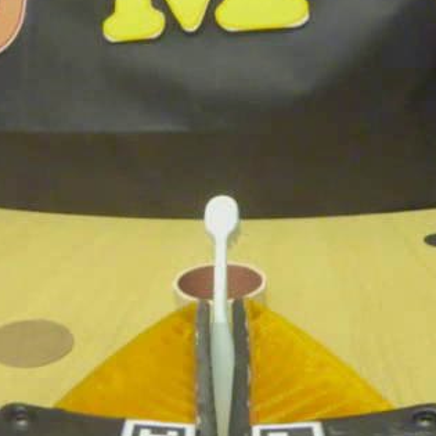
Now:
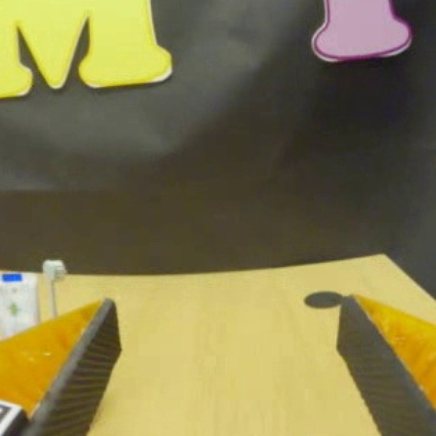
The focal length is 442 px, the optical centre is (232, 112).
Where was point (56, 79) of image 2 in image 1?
[190, 22]
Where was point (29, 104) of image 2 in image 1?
[160, 47]
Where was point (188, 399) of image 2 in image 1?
[348, 322]
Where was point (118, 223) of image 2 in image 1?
[246, 165]
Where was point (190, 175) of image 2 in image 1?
[322, 118]
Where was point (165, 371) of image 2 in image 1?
[317, 299]
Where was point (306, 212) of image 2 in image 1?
[424, 158]
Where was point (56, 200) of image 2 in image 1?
[185, 141]
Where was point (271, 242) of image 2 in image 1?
[390, 187]
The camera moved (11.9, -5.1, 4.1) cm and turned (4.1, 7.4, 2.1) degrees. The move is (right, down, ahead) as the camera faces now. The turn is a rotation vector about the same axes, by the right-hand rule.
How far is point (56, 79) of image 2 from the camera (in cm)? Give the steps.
Same point in image 1: (190, 22)
Lens distortion: too large to triangulate
Depth ≈ 67.2 cm
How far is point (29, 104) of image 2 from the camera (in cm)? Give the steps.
Same point in image 1: (160, 47)
Lens distortion: too large to triangulate
Depth ≈ 67.0 cm
